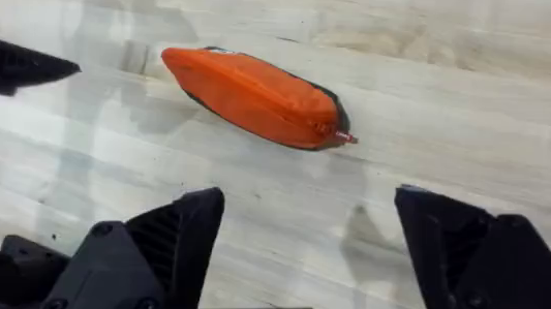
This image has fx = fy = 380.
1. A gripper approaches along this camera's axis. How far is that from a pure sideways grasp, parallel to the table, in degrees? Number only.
68
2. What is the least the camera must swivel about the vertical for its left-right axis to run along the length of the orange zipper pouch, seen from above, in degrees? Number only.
23
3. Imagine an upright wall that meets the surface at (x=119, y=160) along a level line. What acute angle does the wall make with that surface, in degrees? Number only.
90
